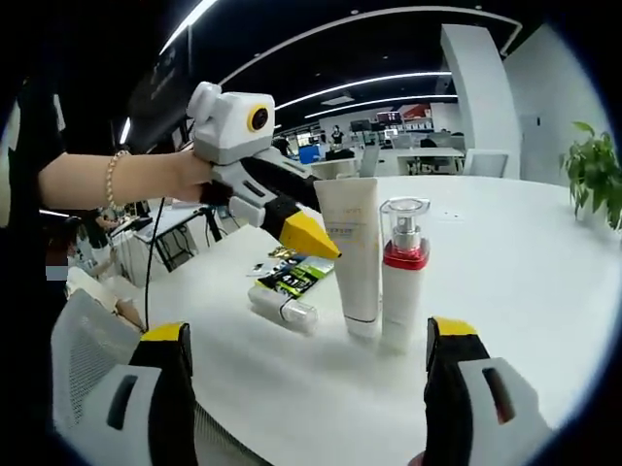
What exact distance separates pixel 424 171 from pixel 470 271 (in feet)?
11.996

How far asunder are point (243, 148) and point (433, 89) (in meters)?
6.681

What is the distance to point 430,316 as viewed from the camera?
0.738 feet

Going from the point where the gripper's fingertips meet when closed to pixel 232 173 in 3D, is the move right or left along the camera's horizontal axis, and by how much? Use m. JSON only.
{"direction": "left", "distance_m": 0.080}

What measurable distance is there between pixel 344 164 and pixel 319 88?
114.94 inches

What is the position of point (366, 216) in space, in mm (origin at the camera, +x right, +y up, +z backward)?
(49, 14, -167)

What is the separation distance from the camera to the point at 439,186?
0.712 metres

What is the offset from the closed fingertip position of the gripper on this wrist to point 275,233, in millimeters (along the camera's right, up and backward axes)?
(-38, 56, -39)

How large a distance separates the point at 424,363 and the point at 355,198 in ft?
0.641

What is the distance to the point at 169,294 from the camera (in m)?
0.413

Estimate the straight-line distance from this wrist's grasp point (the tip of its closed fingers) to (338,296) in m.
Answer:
0.195

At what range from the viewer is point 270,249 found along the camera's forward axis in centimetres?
53.3

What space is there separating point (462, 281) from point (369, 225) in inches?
9.08

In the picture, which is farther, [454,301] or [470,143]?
[470,143]

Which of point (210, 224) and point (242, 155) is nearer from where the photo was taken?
point (242, 155)

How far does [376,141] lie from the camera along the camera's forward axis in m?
4.752

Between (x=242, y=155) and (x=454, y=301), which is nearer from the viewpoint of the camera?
(x=242, y=155)

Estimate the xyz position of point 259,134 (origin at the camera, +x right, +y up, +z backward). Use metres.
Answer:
(-0.048, 0.098, -0.181)

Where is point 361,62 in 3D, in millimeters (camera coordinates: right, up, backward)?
(1066, 3470, -2970)

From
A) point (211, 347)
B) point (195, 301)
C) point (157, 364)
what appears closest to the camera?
point (157, 364)

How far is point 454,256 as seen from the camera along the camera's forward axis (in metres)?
0.316

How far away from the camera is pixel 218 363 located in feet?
0.734

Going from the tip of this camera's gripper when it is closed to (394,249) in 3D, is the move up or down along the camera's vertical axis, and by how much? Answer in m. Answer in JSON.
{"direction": "up", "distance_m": 0.042}

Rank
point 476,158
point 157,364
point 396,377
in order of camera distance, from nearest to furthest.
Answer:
point 157,364 → point 396,377 → point 476,158

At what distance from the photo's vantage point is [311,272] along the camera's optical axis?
1.270 ft

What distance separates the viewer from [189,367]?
7.1cm

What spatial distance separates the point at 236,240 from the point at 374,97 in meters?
6.100
